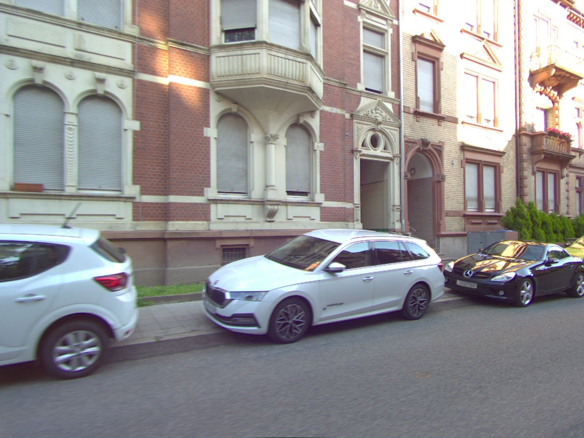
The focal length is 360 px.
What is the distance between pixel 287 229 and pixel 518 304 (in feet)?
19.4

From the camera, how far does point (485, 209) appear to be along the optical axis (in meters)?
16.0

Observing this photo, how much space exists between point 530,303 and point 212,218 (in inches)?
298

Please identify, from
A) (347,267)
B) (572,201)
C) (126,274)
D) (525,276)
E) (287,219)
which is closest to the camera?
(126,274)

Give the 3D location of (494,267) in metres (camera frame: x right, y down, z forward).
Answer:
(4.29, 0.99, 7.63)

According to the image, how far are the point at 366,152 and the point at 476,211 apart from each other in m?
6.53

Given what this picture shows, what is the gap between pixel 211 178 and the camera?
9550mm

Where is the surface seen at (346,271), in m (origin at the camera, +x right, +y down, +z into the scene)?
(0.85, 0.78, 5.57)

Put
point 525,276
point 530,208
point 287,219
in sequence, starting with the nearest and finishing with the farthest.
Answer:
point 525,276 < point 287,219 < point 530,208

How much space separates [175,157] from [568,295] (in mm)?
10059

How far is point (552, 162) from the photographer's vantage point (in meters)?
18.8

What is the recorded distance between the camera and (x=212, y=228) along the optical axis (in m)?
9.39

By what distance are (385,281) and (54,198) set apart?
7266 millimetres

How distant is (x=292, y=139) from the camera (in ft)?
36.4

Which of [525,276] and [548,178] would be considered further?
[548,178]

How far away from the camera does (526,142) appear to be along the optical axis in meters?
17.6

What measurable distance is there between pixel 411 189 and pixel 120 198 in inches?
460

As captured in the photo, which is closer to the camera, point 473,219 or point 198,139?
point 198,139

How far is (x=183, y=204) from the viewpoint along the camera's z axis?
360 inches

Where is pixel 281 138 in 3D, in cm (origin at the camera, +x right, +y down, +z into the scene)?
(-33, -228, 1064)

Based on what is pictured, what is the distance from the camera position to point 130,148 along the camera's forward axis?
28.7 feet

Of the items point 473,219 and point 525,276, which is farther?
point 473,219

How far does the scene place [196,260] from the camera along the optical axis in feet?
30.3
